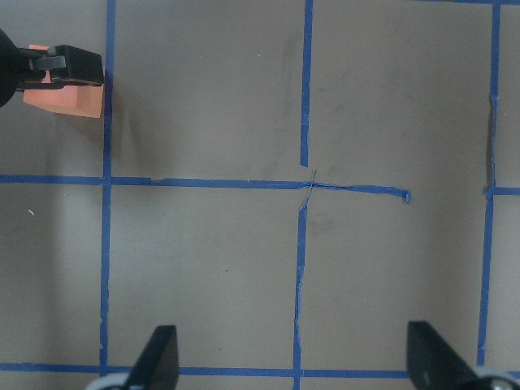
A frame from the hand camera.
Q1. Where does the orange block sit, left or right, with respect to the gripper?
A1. Left.

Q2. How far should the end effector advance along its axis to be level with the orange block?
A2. Around 0.264 m.

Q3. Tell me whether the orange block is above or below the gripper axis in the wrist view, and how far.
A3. Up 0.131 m.

